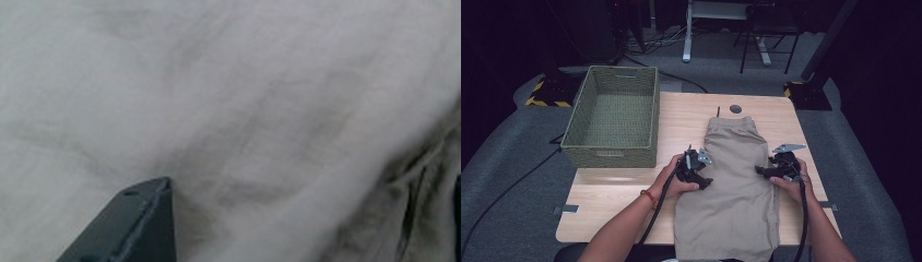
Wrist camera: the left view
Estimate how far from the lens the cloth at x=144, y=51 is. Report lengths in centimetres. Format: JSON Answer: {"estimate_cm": 13.2}
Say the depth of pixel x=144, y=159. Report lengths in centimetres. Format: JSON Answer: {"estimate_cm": 10.5}
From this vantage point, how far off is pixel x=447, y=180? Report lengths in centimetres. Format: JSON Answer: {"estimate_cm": 9.2}
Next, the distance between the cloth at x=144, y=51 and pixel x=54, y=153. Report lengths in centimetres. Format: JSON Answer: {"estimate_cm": 3.8}
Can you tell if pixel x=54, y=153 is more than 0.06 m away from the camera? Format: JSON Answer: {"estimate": true}
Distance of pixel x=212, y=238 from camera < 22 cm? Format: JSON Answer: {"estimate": true}
